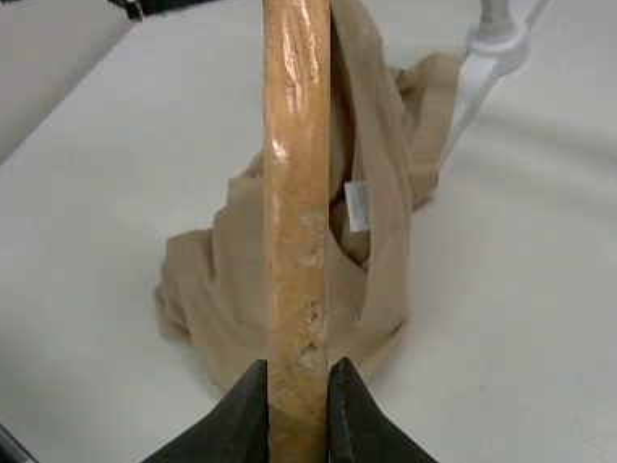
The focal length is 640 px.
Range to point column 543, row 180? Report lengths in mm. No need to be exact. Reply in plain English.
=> Around 526 mm.
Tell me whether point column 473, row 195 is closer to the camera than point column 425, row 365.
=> no
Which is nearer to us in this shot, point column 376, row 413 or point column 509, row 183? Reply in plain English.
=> Point column 376, row 413, by the look of it.
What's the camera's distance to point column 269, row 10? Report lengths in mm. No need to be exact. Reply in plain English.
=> That's 114 mm.
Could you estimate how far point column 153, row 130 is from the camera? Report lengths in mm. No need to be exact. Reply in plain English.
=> 745 mm.
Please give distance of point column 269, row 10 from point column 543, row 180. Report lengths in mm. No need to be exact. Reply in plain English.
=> That's roughly 458 mm.
